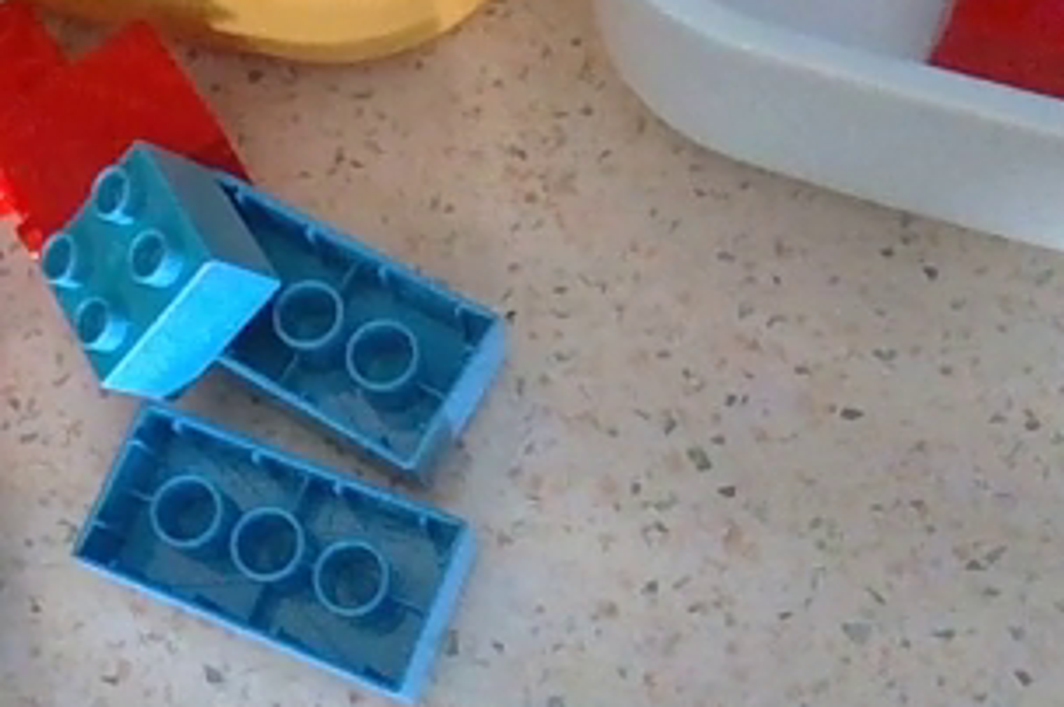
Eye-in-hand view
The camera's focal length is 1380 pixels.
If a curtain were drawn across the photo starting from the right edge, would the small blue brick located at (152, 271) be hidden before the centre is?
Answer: no
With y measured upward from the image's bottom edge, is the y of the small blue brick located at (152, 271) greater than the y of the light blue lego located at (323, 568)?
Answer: yes
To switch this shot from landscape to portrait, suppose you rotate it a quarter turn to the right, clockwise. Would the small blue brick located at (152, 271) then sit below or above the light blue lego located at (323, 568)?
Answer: above
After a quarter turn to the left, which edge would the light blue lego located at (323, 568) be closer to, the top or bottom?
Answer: bottom
